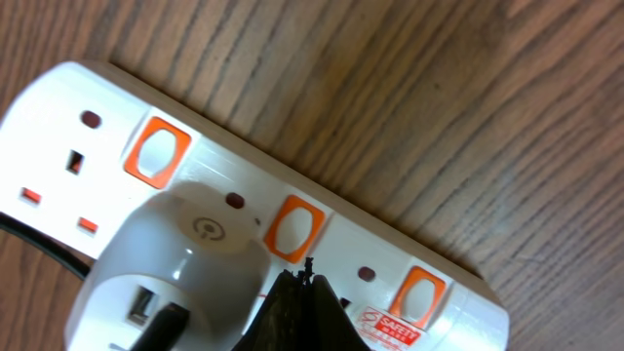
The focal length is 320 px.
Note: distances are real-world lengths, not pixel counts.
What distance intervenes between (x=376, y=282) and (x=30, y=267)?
17.1 cm

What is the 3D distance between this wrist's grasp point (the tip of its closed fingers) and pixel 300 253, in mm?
22

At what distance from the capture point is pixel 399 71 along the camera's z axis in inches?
4.63

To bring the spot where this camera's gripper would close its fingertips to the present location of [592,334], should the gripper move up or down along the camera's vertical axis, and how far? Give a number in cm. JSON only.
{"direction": "down", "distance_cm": 4.1}

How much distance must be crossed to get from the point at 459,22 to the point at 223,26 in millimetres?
85

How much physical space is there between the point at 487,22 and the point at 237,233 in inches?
4.39

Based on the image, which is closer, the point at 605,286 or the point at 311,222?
the point at 311,222

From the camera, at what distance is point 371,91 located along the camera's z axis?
0.120 metres

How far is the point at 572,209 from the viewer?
13.0cm

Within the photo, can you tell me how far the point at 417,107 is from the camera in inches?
4.77

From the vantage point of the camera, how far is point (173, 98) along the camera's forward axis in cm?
12.7

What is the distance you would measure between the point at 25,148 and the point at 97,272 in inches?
2.23

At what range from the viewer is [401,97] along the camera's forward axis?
4.73 inches

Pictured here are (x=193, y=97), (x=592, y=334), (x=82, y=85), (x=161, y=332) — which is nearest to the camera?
(x=161, y=332)

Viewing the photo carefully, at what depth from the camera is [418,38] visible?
11.3 cm

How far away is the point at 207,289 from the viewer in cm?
8.3

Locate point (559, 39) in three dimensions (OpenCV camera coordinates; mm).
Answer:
(89, -48, 112)

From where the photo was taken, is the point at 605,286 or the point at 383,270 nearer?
the point at 383,270

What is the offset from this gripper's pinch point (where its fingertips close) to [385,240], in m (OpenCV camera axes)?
(0.029, -0.010, 0.025)

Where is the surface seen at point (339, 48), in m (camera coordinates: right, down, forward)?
(0.011, -0.046, 0.116)

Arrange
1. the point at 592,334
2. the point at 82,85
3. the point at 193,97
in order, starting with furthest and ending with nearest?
the point at 592,334 > the point at 193,97 > the point at 82,85

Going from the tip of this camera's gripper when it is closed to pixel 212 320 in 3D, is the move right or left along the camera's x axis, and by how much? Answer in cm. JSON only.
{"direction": "left", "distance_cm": 2.6}

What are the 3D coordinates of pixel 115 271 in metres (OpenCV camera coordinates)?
(-0.052, 0.026, 0.084)

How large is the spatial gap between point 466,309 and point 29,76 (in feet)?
0.648

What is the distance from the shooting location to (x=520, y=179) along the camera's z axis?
0.127 meters

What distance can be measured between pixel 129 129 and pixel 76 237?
0.050 metres
